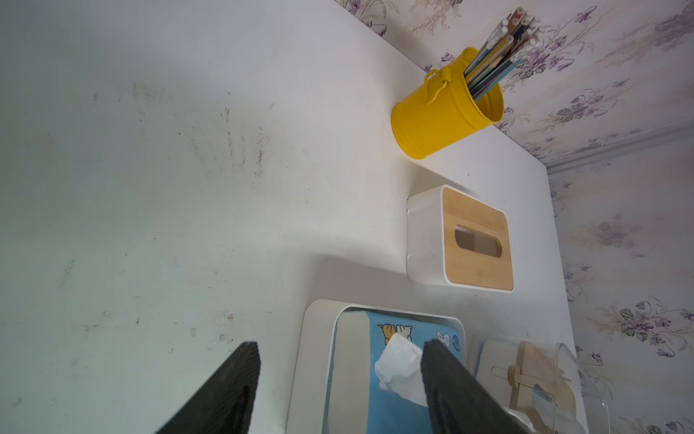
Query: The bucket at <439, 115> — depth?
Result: 30.8 cm
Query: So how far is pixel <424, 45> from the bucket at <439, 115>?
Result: 21.9 cm
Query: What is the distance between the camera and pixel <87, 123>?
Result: 18.0 cm
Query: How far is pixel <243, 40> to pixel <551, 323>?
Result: 76.9 cm
